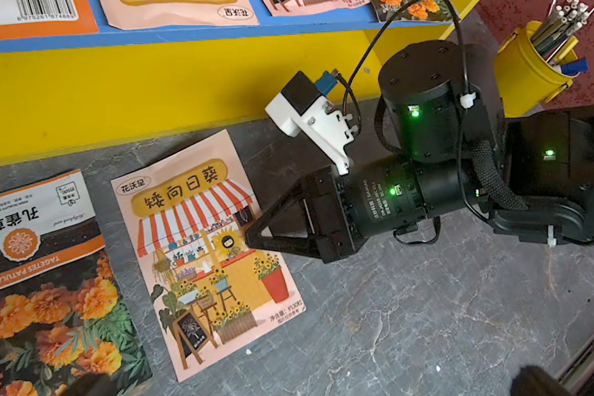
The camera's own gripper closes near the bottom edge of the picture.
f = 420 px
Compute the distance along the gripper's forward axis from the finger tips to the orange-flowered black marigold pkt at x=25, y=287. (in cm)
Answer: The orange-flowered black marigold pkt at x=25, y=287: 17.5 centimeters.
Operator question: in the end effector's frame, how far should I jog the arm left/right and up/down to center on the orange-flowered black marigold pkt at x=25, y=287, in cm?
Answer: The gripper should go 21.5 centimeters left and 13.6 centimeters down.
